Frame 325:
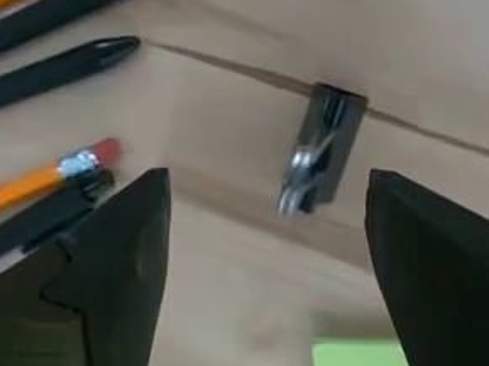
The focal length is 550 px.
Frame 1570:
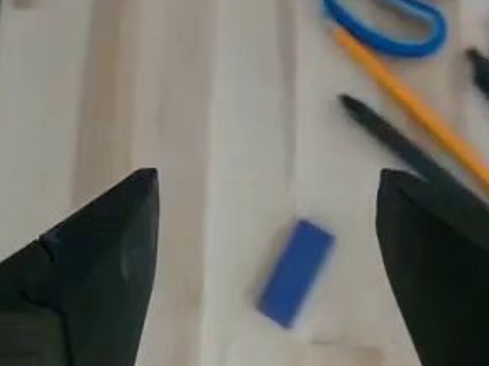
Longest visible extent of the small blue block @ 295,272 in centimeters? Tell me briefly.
Best guess, 5.0 centimeters.
